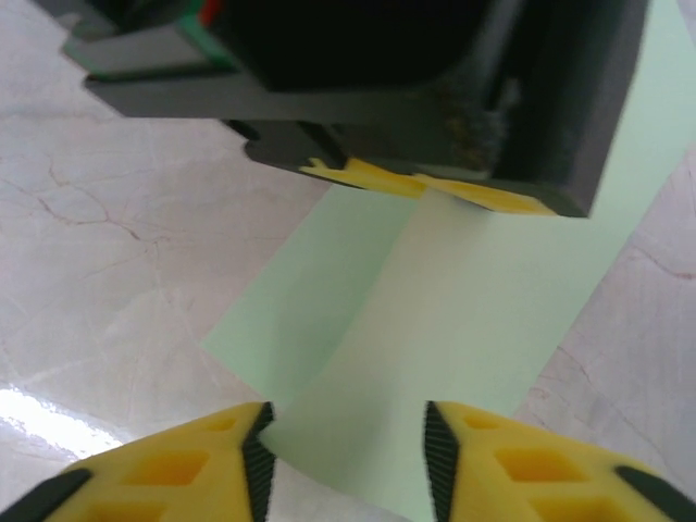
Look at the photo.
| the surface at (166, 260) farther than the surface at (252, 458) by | 0.060 meters |
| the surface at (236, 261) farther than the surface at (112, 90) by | 0.072 meters |
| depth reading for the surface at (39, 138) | 0.136 meters |
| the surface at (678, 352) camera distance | 0.155 meters |
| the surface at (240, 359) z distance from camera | 0.135 meters |
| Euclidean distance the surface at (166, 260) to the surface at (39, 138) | 0.057 meters |
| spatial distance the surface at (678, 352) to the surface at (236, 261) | 0.162 meters |
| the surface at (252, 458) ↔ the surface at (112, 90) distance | 0.067 meters |
